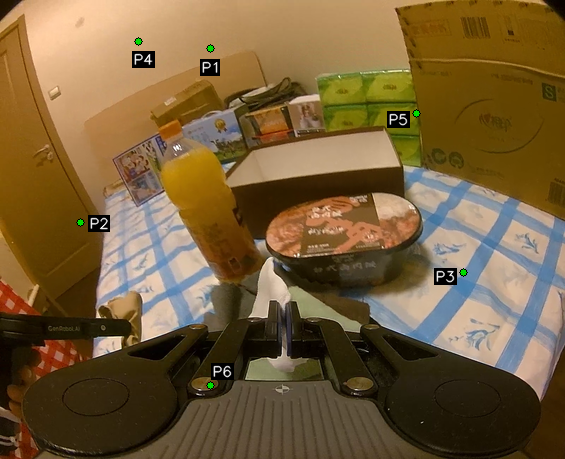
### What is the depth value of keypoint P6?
approx. 5.5 centimetres

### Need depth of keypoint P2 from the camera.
approx. 148.3 centimetres

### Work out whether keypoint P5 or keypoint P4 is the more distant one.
keypoint P4

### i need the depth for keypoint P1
approx. 146.3 centimetres

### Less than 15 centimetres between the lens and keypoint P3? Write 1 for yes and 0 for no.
0

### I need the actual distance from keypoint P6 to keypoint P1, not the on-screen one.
approx. 207.1 centimetres

